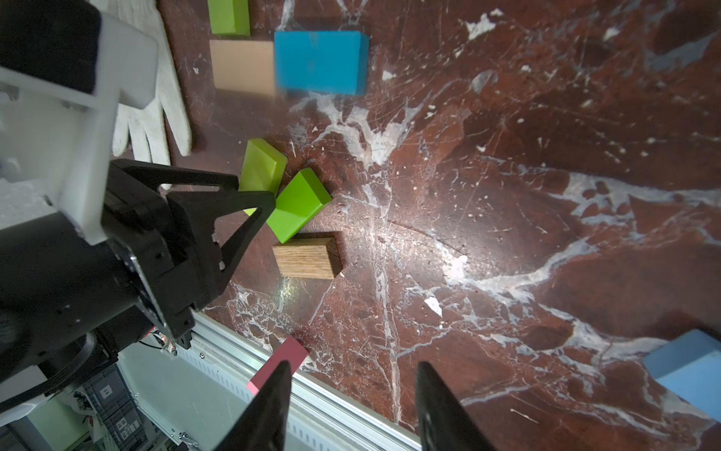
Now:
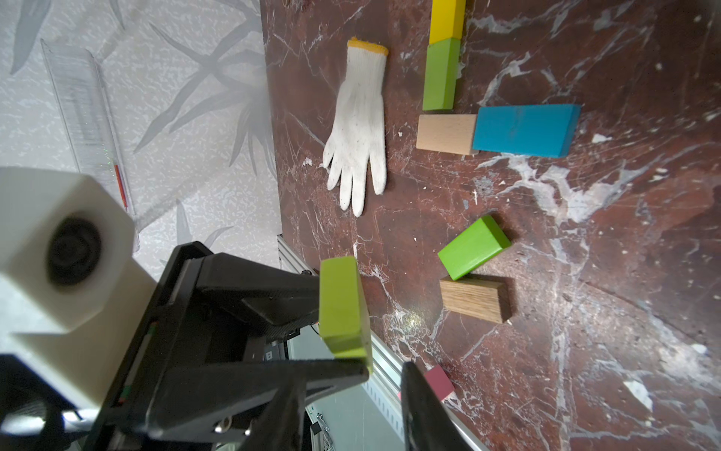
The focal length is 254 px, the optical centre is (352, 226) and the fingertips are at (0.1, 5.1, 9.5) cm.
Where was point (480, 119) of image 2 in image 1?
[278, 47]
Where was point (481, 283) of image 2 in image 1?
[311, 242]
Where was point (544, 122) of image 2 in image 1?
[337, 52]
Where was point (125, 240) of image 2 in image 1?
out of view
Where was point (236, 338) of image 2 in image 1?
out of view
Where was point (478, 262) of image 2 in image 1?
[305, 220]
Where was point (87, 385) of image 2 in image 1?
out of view
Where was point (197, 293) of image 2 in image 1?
out of view
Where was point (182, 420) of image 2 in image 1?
out of view
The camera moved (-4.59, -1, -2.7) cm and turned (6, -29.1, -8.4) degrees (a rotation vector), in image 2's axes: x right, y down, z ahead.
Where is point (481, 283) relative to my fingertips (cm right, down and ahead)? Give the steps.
Same point in image 1: (311, 242)
Lens distortion: small
With the camera's turn undone = (311, 242) rotated by (-6, 29.1, 8.4) degrees = (440, 274)
Shift in x = 440 - 481 = -41 px
Pixels from centre = 440 - 352 = 88 px
Depth = (focal length × move right - pixels from centre × move ahead) / shift = (254 × (-4.59) - 88 × (-2.7)) / (-41) = (-1165.86 - (-237.6)) / (-41) = -928.26 / (-41) = 22.6 cm
Right of the camera ≈ 11.5 cm
Down from the camera ≈ 4.7 cm
Offset = (right, down, depth) - fingertips = (11.5, 4.7, 22.6) - (0.1, 5.1, 9.5) = (11.4, -0.4, 13.1) cm
Is that point where the fingertips would close? no
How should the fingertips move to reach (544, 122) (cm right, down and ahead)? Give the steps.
Same point in image 1: (337, 52)
Lens distortion: small
With the camera's turn undone = (337, 52) rotated by (-6, 29.1, 8.4) degrees = (497, 79)
Shift in x = 497 - 544 = -47 px
Pixels from centre = 497 - 352 = 145 px
Depth = (focal length × move right - pixels from centre × move ahead) / shift = (254 × (-4.59) - 145 × (-2.7)) / (-47) = (-1165.86 - (-391.5)) / (-47) = -774.36 / (-47) = 16.5 cm
Right of the camera ≈ 12.5 cm
Down from the camera ≈ -6.4 cm
Offset = (right, down, depth) - fingertips = (12.5, -6.4, 16.5) - (0.1, 5.1, 9.5) = (12.4, -11.5, 7.0) cm
Is that point where the fingertips would close? no
